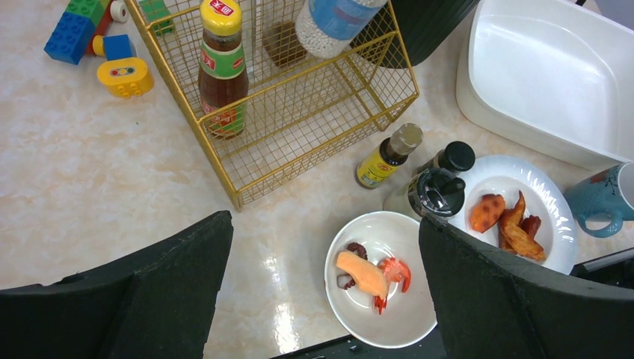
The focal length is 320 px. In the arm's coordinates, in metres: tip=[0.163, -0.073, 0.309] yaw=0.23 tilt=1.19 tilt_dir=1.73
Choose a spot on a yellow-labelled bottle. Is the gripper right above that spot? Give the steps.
Yellow-labelled bottle: pixel (379, 164)
Going straight down, the gripper lands at: (284, 264)
Gap right in the image ~ 0.109 m
Gap up in the image ~ 0.116 m
Image right, in the arm's axes = (cos(yaw), sin(yaw)) = (cos(0.23), sin(0.23)) = (0.974, 0.228)
Image up, in the arm's axes = (-sin(yaw), cos(yaw)) = (-0.228, 0.974)
Move = gap right * image right + gap up * image up = 0.109 * (0.974, 0.228) + 0.116 * (-0.228, 0.974) = (0.080, 0.138) m
Target = tip + move = (0.163, -0.073) + (0.080, 0.138) = (0.243, 0.065) m
Length of the move = sqrt(0.080**2 + 0.138**2) = 0.160 m
Lined up (within 0.02 m)? 0.160 >= 0.02, so no
